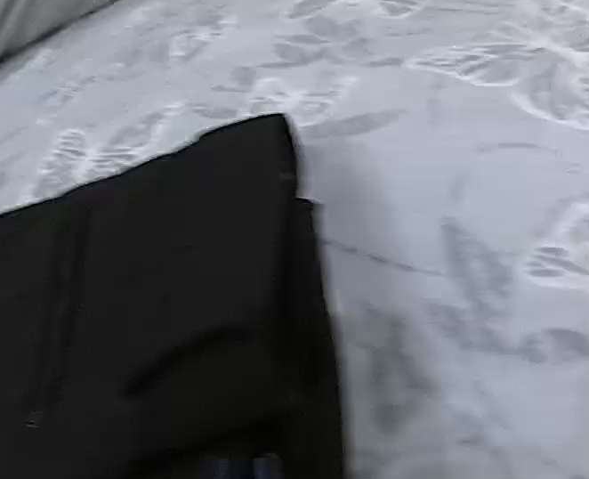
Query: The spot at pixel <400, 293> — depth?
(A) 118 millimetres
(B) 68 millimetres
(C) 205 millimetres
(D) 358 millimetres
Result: C
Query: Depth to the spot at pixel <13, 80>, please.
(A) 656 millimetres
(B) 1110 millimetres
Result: A
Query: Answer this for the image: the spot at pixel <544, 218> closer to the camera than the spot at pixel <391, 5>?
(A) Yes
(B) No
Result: A
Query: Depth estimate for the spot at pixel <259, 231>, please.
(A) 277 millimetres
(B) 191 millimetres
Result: B
